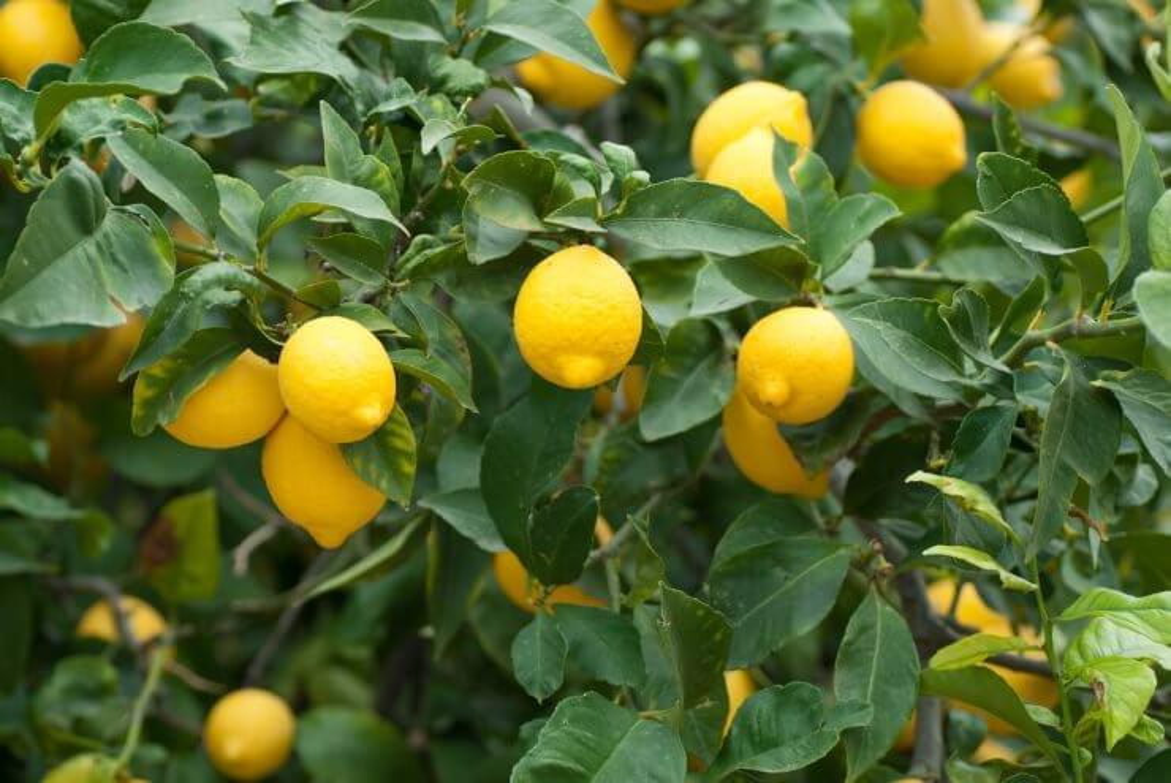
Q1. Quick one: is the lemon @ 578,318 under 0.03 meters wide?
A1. no

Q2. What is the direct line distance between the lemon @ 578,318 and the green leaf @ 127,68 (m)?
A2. 0.27

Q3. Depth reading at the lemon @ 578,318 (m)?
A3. 1.11

